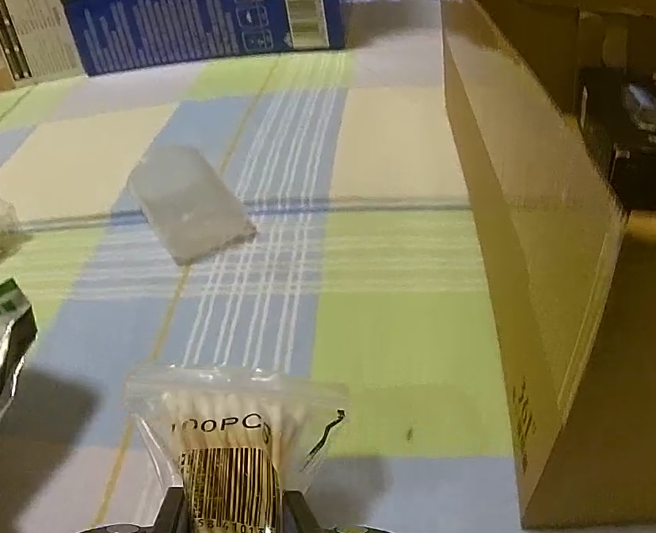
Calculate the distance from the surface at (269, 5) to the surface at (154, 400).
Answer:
The surface at (269, 5) and the surface at (154, 400) are 47.8 cm apart.
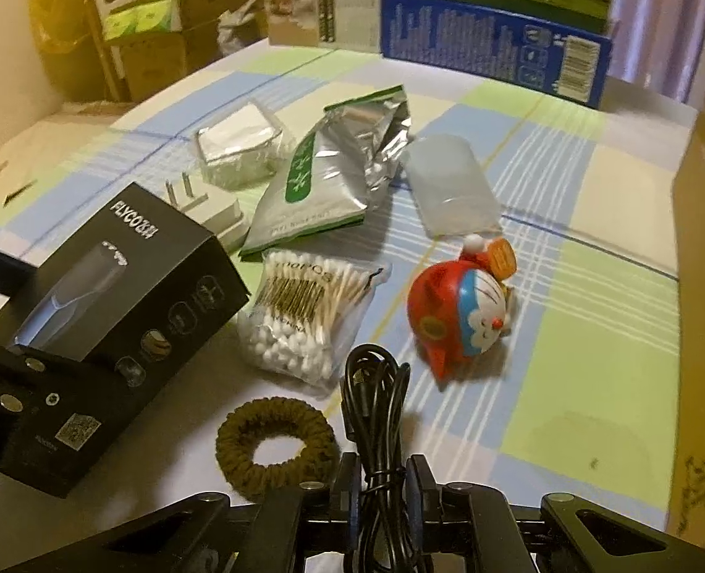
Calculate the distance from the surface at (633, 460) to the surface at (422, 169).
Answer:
The surface at (633, 460) and the surface at (422, 169) are 22.5 cm apart.
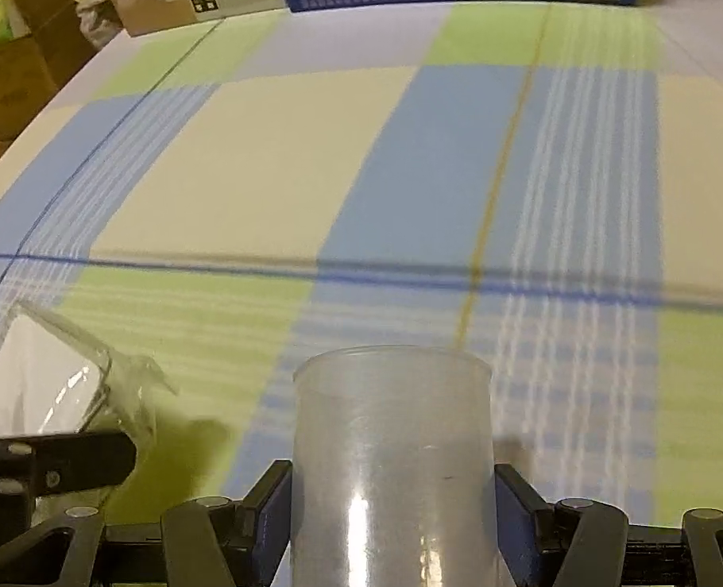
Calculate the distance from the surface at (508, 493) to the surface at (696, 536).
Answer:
The surface at (508, 493) and the surface at (696, 536) are 4.5 cm apart.
